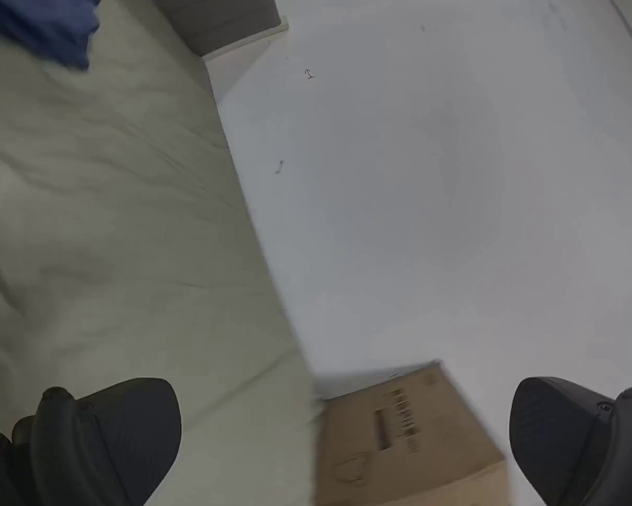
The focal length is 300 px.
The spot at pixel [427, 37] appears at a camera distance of 97.5 cm.
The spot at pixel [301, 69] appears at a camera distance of 103.7 cm.
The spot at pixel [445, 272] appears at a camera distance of 105.4 cm.
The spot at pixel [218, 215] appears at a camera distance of 73.1 cm.
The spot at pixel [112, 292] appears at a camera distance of 30.8 cm.
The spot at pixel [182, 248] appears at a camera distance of 50.5 cm.
